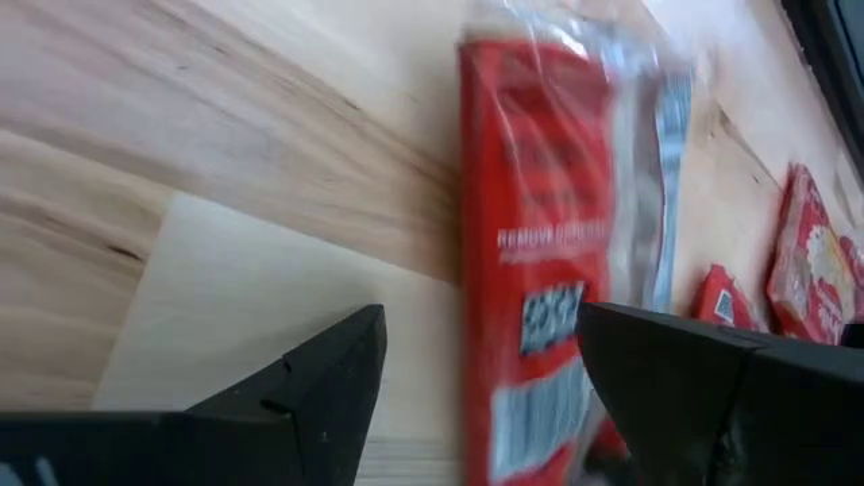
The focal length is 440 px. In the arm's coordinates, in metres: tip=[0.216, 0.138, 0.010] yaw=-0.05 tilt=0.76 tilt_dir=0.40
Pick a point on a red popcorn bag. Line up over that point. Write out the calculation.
Red popcorn bag: at (812, 285)
Spot straight below the gripper: (474, 324)
Gap right in the picture: about 0.303 m
Gap up in the picture: about -0.016 m, ignoring height (the point only appears above the landing spot because of the viewpoint)
Picture right, in the arm's axes = (cos(yaw), sin(yaw)) = (cos(-0.05), sin(-0.05)) = (0.999, -0.050)
Picture up, in the arm's axes = (-sin(yaw), cos(yaw)) = (0.050, 0.999)
Move = gap right * picture right + gap up * picture up = 0.303 * (0.999, -0.050) + (-0.016) * (0.050, 0.999) = (0.302, -0.031) m
Target = tip + move = (0.216, 0.138) + (0.302, -0.031) = (0.518, 0.107) m
Length of the move = sqrt(0.302^2 + (-0.031)^2) = 0.304 m
Lined up to begin with (within 0.02 m)? 0.304 >= 0.02, so no
